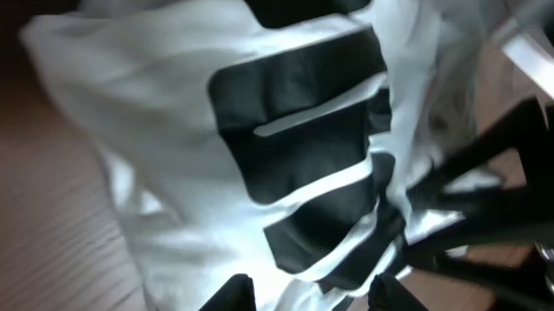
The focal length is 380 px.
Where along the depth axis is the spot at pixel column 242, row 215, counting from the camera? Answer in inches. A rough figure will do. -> 6 inches
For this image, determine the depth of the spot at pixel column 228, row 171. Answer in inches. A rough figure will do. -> 6 inches
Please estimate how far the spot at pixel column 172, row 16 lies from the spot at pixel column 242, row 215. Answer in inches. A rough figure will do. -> 3 inches
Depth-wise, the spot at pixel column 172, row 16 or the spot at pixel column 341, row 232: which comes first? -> the spot at pixel column 172, row 16
